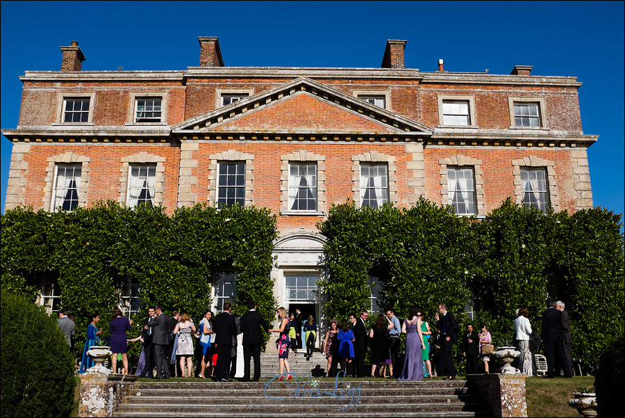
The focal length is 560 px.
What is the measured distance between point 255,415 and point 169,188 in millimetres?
11093

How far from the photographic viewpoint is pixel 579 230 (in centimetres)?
1905

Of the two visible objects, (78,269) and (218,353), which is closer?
(218,353)

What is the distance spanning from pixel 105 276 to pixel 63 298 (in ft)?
4.71

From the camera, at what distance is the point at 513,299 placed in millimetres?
18234

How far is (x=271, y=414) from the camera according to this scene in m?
11.2

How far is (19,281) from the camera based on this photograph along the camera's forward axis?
18.2 meters

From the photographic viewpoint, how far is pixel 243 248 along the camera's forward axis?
18.3m

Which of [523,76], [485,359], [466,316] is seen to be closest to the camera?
[485,359]

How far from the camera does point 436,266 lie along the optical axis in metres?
18.3

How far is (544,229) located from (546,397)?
8.37 metres

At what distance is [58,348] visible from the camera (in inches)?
400

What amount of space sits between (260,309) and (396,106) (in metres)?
9.38

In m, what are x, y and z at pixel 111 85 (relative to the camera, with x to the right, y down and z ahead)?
(-7.73, -4.75, 21.62)

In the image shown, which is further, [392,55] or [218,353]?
[392,55]

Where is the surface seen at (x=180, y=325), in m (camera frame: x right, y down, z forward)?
(-3.46, 3.07, 14.80)

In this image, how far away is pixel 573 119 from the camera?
21938 millimetres

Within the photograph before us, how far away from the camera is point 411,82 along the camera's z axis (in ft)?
71.3

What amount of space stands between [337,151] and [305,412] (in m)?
10.8

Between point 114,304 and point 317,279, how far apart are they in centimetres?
669

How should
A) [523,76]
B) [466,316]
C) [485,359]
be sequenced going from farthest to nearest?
[523,76]
[466,316]
[485,359]

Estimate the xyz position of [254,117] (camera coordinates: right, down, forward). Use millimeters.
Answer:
(-2085, -3271, 20219)

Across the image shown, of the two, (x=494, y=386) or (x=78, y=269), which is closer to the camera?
(x=494, y=386)
